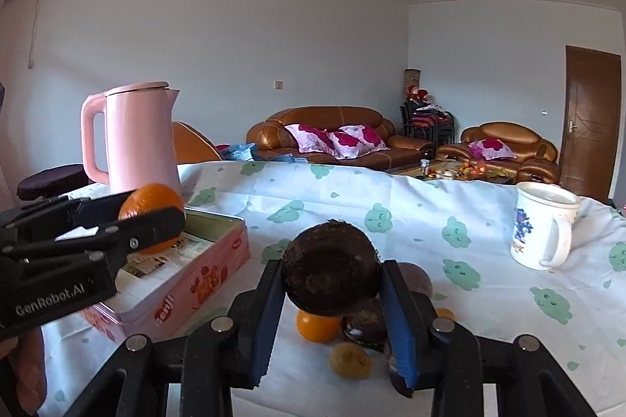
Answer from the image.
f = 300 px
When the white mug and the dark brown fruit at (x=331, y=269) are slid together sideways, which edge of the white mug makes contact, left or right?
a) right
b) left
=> b
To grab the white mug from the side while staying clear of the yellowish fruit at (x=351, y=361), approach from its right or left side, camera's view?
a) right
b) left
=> a
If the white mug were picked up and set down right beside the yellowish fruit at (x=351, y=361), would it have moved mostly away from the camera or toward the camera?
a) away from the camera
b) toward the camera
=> b
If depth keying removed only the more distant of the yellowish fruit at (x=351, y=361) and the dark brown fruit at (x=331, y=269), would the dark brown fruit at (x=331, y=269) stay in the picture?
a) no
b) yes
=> b
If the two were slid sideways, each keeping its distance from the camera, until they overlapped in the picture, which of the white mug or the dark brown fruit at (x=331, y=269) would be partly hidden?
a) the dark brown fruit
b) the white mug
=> b
